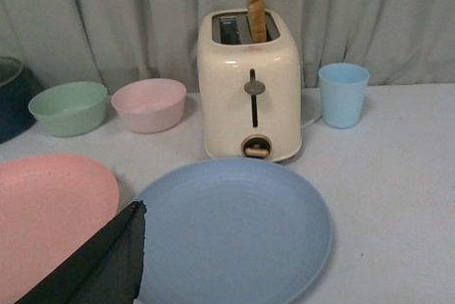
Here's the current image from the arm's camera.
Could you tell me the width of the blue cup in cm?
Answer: about 6.4 centimeters
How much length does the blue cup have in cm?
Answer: about 10.5 centimeters
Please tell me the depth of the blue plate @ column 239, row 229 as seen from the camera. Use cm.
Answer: about 43.6 centimeters
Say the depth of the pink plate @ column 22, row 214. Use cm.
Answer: about 46.4 centimeters
